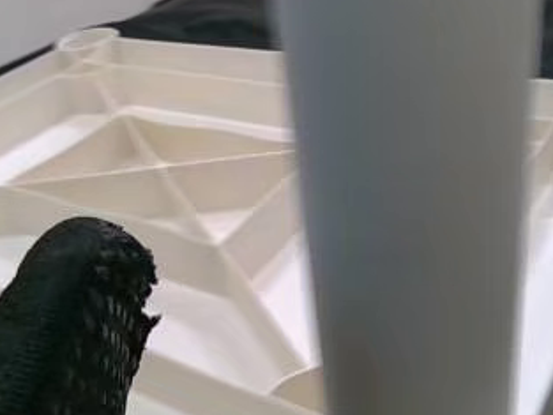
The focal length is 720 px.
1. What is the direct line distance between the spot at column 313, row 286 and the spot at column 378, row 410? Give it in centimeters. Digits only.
2.5
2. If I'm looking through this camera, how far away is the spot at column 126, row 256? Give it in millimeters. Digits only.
92
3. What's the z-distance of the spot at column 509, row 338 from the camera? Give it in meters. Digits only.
0.123
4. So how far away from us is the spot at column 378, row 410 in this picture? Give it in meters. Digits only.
0.124
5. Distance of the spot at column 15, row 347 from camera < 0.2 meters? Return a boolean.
True
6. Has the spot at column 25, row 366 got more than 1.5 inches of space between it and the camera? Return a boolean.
True
